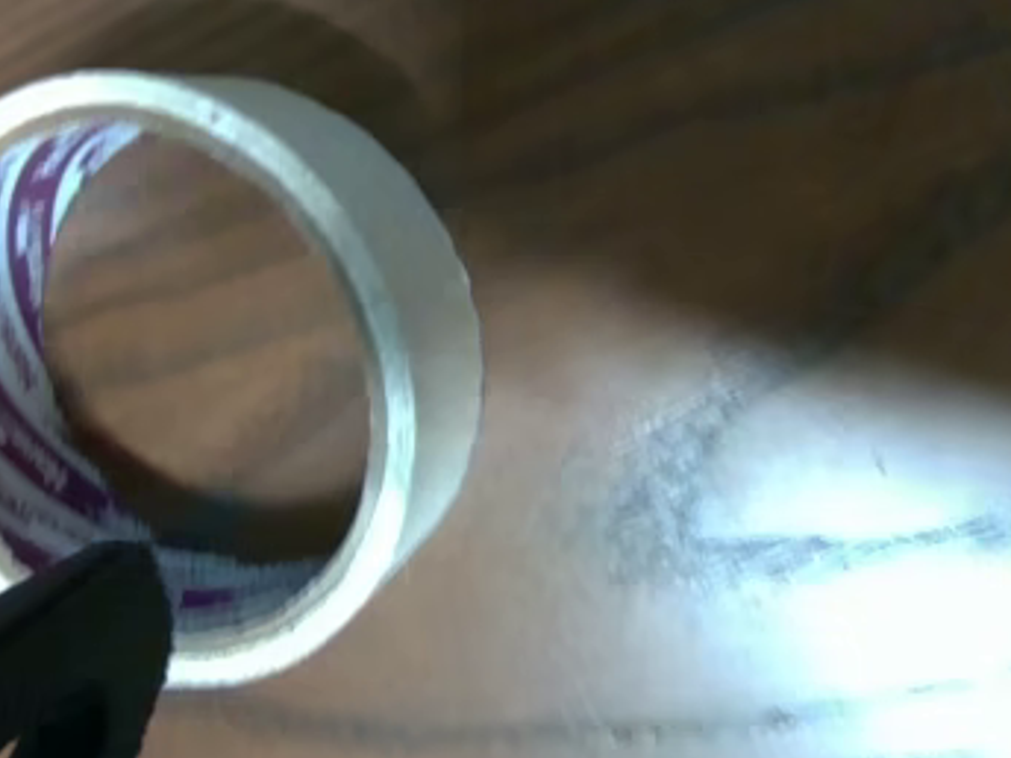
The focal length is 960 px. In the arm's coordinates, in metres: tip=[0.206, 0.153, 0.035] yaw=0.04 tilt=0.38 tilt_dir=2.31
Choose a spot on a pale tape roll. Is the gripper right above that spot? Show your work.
Pale tape roll: pixel (16, 500)
Where the gripper would land: (682, 455)
Error right in the picture ≈ -0.108 m
Error up in the picture ≈ -0.014 m
Picture right, in the arm's axes = (cos(yaw), sin(yaw)) = (cos(0.04), sin(0.04)) = (0.999, 0.040)
Picture up, in the arm's axes = (-sin(yaw), cos(yaw)) = (-0.040, 0.999)
Move = error right × picture right + error up × picture up = -0.108 × (0.999, 0.040) + (-0.014) × (-0.040, 0.999) = (-0.107, -0.018) m
Goal = tip + move = (0.206, 0.153) + (-0.107, -0.018) = (0.099, 0.135) m
Distance to move = √((-0.107)² + (-0.018)²) = 0.109 m
Lined up (within 0.02 m)? 0.109 ≥ 0.02, so no
